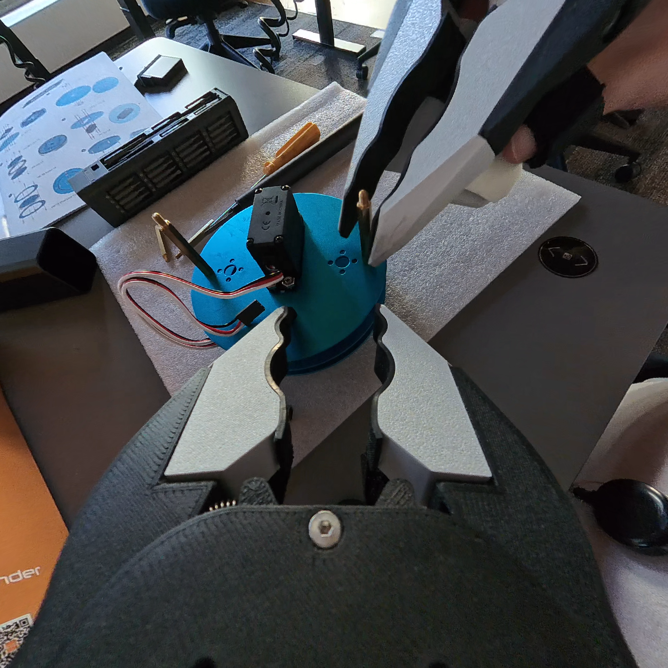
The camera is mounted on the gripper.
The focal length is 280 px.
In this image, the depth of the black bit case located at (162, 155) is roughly 265 millimeters.
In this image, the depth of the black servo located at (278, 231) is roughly 139 millimeters.
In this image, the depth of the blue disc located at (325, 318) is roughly 152 millimeters.
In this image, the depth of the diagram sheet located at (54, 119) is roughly 366 millimeters.
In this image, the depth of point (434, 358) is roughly 97 millimeters.
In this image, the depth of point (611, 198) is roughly 204 millimeters.
